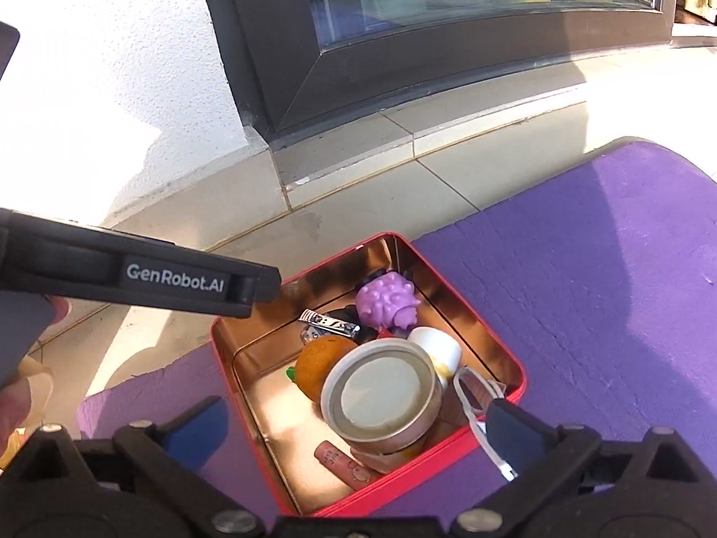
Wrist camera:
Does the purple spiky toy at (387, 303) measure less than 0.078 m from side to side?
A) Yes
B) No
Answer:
A) Yes
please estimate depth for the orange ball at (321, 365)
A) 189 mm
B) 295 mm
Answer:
B) 295 mm
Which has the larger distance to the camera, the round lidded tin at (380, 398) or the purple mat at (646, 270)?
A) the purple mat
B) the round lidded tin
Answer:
A) the purple mat
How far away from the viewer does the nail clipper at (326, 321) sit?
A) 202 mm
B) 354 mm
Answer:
B) 354 mm
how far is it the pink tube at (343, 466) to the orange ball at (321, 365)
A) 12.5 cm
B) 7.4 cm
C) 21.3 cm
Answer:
B) 7.4 cm
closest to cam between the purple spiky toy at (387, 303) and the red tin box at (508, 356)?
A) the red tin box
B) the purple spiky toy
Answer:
A) the red tin box
